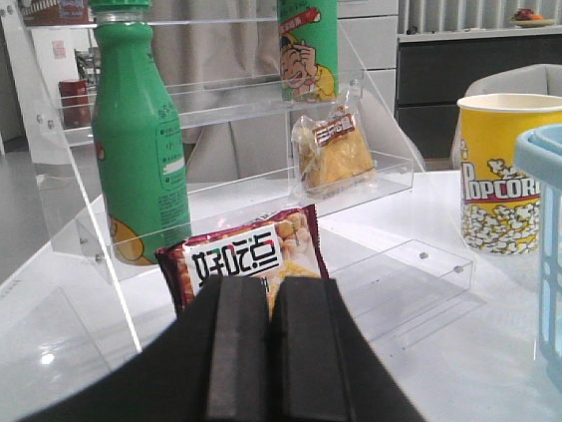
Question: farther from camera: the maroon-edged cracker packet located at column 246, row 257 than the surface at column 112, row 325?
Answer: no

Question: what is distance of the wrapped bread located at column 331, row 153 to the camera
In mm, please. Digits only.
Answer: 489

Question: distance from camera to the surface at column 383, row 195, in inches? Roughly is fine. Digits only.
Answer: 21

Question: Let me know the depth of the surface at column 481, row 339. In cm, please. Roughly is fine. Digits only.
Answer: 44

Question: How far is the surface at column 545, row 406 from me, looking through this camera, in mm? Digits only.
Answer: 365

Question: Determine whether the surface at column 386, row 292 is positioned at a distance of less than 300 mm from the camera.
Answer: no

